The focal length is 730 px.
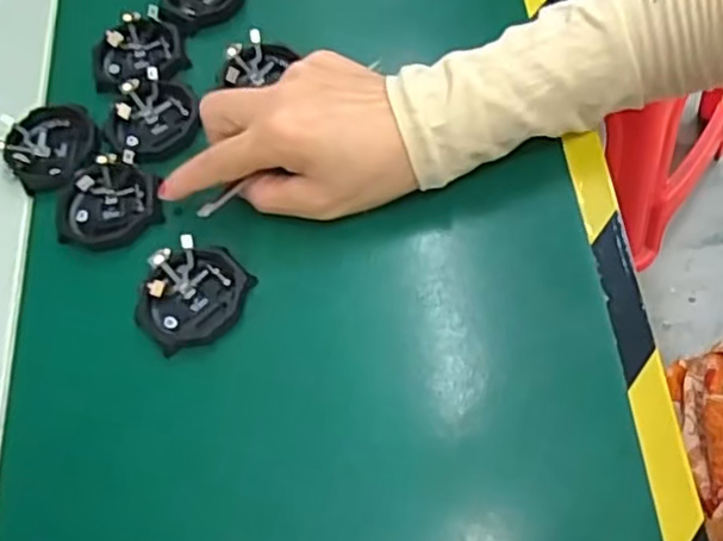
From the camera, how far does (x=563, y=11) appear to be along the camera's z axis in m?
0.347

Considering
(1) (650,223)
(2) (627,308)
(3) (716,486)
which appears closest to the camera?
(2) (627,308)

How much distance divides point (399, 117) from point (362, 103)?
0.020 m

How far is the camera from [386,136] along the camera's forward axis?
1.128 feet

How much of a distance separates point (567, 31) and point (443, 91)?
0.065 metres

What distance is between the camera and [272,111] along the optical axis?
34.4 cm

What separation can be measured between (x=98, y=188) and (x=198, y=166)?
0.074 meters

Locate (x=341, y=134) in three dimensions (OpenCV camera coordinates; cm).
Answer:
(-0.8, -6.2, 34.2)

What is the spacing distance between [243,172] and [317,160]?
0.037 m

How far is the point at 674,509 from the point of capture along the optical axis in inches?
10.98

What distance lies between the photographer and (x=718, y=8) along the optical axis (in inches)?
12.63

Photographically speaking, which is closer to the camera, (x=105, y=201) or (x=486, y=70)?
(x=486, y=70)

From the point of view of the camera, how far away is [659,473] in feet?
0.941

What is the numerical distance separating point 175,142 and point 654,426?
0.284 meters

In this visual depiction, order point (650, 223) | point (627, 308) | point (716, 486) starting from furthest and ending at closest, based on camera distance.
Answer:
point (650, 223), point (716, 486), point (627, 308)

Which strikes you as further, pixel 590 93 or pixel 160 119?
pixel 160 119

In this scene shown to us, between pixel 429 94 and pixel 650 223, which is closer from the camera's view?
pixel 429 94

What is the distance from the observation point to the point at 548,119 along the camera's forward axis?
34.8 cm

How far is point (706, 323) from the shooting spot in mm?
1059

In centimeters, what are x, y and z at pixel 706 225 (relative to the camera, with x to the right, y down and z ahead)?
(57.5, -7.5, 116.3)

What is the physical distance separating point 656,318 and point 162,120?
2.925ft

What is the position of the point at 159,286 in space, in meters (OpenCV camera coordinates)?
(-0.096, 0.008, 0.365)

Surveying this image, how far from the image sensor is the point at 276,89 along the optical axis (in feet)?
1.151
